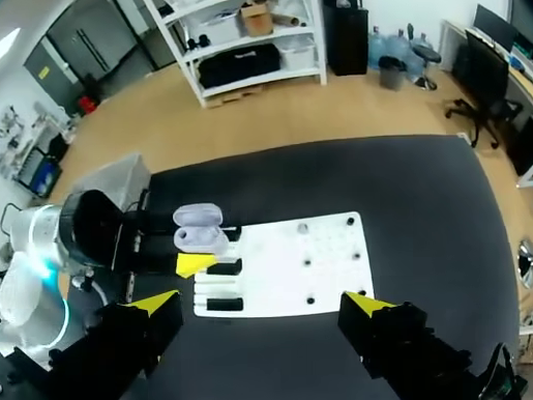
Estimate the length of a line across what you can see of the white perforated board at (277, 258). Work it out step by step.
Real size ≈ 15.9 cm
Endpoints: (273, 223), (286, 317)
Size in the image = √((286 − 273)² + (317 − 223)²) = 95 px
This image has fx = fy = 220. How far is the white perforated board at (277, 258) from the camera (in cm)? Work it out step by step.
Distance = focal length × real size ÷ size in the image = 220 × 15.9 ÷ 95 = 36.8 cm
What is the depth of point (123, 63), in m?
2.540
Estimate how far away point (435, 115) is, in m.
1.290
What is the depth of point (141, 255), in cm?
20.6
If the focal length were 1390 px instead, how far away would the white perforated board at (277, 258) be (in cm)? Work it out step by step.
Distance = focal length × real size ÷ size in the image = 1390 × 15.9 ÷ 95 = 232.6 cm
